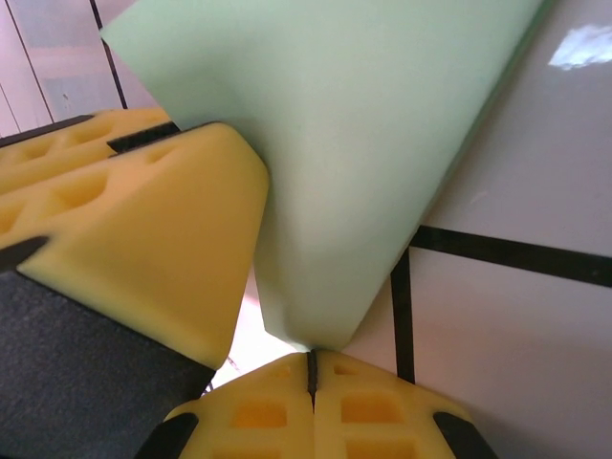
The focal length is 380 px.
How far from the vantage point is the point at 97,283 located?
4.9 cm

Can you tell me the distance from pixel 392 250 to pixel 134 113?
0.063 metres

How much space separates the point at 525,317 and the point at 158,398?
2.34 inches

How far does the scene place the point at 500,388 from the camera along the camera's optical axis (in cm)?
6.0

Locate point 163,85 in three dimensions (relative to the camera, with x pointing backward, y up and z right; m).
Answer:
(-0.068, 0.027, -0.026)

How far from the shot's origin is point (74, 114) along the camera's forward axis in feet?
0.531

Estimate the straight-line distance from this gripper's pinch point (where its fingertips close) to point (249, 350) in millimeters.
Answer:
36

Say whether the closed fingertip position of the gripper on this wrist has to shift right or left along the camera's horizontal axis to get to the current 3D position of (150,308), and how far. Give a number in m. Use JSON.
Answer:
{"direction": "left", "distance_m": 0.025}

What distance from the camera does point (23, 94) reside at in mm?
215

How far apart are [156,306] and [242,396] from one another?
2.7cm

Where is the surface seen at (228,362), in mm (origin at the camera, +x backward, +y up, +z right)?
(-140, -48, -29)

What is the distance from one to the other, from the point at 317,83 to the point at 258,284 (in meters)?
0.052

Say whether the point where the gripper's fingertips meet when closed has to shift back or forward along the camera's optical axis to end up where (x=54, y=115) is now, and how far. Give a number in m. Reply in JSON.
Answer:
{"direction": "forward", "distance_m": 0.093}

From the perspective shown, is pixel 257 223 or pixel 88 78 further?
pixel 88 78

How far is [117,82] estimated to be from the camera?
12.0 cm

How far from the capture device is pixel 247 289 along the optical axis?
107 mm

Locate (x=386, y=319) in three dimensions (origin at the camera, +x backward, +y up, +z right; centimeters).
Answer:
(-7.3, -1.7, 1.6)

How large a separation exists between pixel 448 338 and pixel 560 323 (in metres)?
0.018

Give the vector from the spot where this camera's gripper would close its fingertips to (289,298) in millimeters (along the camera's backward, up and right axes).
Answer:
(7, 20, -6)

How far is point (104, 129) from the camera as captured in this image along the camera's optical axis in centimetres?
8.0

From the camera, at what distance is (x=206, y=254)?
0.062 meters

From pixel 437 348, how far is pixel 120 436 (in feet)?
0.189

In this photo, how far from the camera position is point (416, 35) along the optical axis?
0.150ft

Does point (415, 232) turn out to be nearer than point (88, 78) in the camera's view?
Yes
